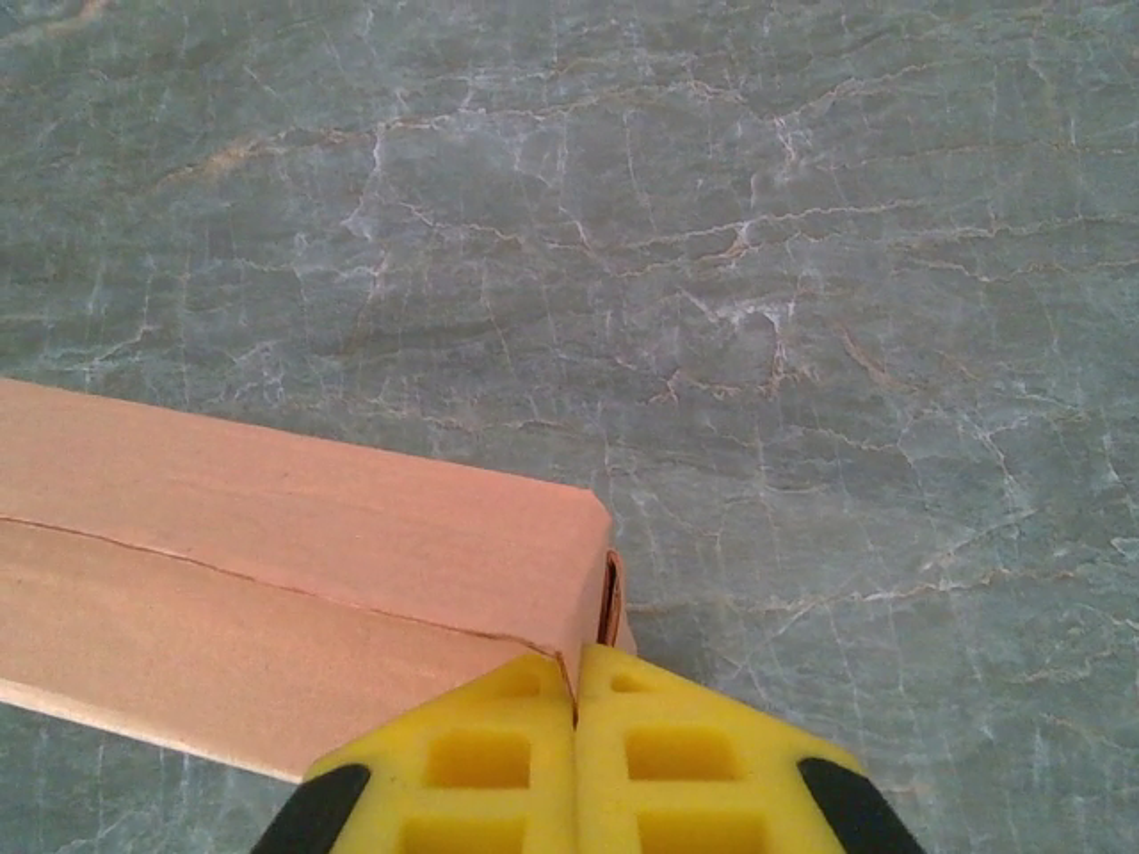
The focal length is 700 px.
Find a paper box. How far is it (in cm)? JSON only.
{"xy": [239, 595], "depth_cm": 9.5}
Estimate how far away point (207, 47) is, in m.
0.284
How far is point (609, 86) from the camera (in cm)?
25.5
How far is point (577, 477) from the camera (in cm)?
21.1
